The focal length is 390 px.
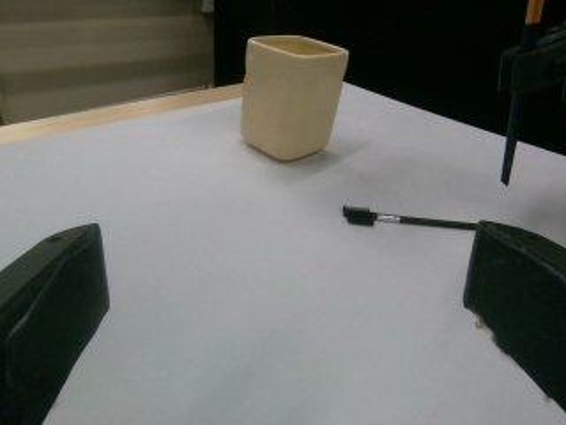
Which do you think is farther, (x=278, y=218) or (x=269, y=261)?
(x=278, y=218)

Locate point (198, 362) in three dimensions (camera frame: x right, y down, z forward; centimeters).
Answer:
(-4.5, 8.0, 20.2)

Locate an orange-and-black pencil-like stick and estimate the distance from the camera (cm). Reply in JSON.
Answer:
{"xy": [515, 115], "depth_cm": 27.4}

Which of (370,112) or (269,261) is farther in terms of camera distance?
(370,112)

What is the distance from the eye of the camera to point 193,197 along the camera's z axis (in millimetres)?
332

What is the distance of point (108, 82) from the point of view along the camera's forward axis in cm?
149.8

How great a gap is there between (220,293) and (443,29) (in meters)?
0.913

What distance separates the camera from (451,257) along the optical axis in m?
0.317

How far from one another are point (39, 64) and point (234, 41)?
2.275 feet

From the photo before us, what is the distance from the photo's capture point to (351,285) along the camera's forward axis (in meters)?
0.271

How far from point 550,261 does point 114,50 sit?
1691 millimetres

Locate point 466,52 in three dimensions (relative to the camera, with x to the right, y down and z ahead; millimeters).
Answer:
(408, -359, 896)

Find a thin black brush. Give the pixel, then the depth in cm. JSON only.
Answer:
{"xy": [405, 216], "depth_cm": 34.9}

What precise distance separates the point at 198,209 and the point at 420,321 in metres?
0.185

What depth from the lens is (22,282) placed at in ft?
0.200

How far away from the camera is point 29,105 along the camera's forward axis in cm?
130.9

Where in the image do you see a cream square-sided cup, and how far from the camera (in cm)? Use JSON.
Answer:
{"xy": [292, 98], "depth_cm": 36.5}

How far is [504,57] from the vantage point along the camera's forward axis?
0.256 metres

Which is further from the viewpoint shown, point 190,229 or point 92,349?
point 190,229

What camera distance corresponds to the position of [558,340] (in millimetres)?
65
